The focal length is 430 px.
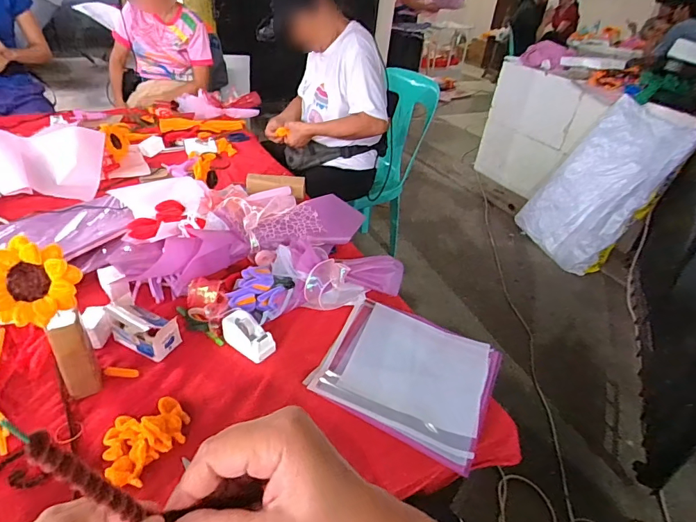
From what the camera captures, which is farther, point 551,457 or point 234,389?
point 551,457

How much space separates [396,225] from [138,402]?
1.472m

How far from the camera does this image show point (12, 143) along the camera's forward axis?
1.257 meters

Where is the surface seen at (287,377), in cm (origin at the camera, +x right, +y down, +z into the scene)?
(-10.5, 20.3, 74.0)

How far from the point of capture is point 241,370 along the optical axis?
0.754 meters

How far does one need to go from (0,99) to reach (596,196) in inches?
104.72

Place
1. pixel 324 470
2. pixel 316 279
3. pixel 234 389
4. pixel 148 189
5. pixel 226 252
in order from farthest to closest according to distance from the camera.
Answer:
pixel 148 189
pixel 226 252
pixel 316 279
pixel 234 389
pixel 324 470

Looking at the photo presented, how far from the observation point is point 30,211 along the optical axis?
108.3 cm

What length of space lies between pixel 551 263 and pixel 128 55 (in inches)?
90.05

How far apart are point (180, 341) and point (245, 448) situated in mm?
624

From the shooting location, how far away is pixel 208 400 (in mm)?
703

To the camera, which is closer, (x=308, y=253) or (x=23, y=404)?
(x=23, y=404)

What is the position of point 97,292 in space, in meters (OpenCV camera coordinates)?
(-0.505, 0.064, 0.851)

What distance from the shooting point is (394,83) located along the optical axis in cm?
180.5

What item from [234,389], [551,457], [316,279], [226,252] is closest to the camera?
[234,389]

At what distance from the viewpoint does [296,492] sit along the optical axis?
0.213 meters

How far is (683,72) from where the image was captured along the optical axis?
85.24 inches

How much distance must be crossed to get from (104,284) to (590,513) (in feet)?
4.195

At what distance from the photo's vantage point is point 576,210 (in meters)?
2.164

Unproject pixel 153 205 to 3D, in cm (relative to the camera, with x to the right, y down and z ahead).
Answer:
(-46.9, -13.3, 102.1)

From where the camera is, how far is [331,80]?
1403 millimetres

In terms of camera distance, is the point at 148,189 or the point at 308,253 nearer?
the point at 308,253

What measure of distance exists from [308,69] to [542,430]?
4.820 ft
